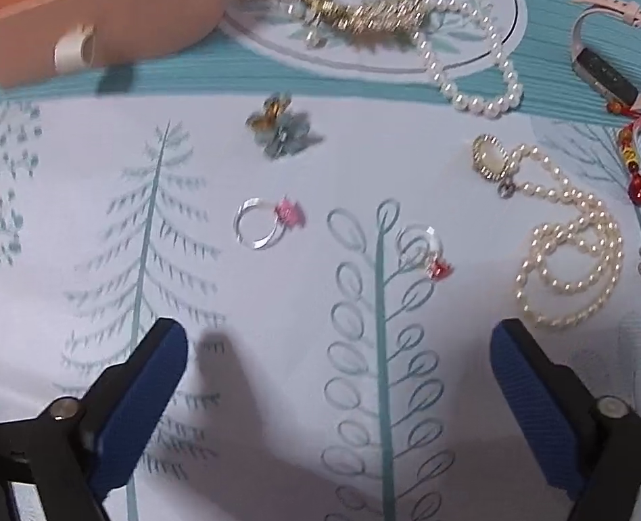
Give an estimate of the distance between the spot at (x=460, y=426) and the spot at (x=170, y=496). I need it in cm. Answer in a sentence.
The actual distance between the spot at (x=460, y=426) and the spot at (x=170, y=496) is close to 10 cm.
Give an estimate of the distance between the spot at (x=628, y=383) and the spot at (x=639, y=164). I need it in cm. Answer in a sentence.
The actual distance between the spot at (x=628, y=383) and the spot at (x=639, y=164) is close to 10 cm.
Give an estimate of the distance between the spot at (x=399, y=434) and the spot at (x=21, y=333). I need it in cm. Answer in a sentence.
The actual distance between the spot at (x=399, y=434) and the spot at (x=21, y=333) is close to 14 cm.
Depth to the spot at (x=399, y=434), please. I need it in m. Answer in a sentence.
Measured from the camera, the spot at (x=399, y=434) is 0.13 m away.
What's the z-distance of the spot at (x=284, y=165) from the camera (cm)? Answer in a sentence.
In camera coordinates, the spot at (x=284, y=165) has a depth of 16 cm.
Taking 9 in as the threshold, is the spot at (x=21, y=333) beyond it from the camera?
nope
